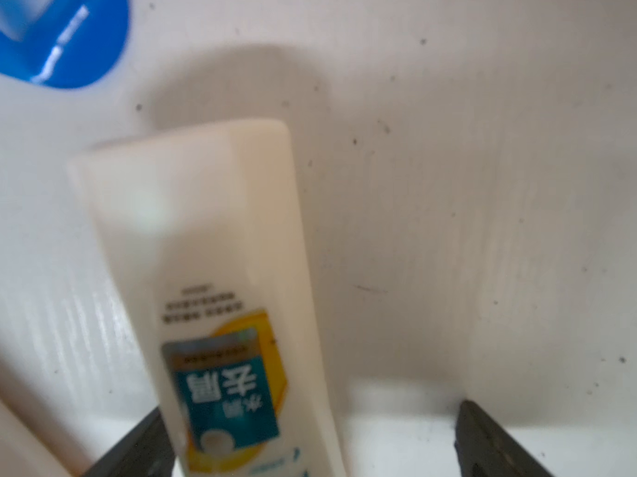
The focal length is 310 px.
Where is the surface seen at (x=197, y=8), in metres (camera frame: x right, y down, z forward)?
(-0.025, -0.045, 0.065)

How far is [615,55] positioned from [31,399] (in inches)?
7.02

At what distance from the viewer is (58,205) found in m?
0.075

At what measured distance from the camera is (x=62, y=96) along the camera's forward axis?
0.225 ft

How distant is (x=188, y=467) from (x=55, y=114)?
3.18 inches

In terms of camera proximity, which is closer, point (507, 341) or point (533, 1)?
point (533, 1)

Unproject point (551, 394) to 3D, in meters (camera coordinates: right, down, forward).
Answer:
(0.075, 0.047, 0.101)

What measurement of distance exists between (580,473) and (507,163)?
0.113 meters

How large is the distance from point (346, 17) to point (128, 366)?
0.105 metres

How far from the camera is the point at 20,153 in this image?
0.071m

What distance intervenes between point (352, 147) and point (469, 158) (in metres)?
0.029

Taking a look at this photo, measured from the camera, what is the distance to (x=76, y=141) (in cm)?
7.1

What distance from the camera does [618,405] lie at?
0.104 meters

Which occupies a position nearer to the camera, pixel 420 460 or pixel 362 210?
pixel 362 210

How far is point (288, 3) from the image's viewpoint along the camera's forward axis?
0.065 m

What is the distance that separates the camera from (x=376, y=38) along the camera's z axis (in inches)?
2.68

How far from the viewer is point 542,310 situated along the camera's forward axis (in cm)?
9.2

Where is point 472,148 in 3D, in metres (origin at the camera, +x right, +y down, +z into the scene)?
(0.037, -0.020, 0.077)

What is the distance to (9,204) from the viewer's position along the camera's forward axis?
0.074 metres

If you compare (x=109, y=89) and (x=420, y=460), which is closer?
(x=109, y=89)

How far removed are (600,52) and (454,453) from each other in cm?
11.5
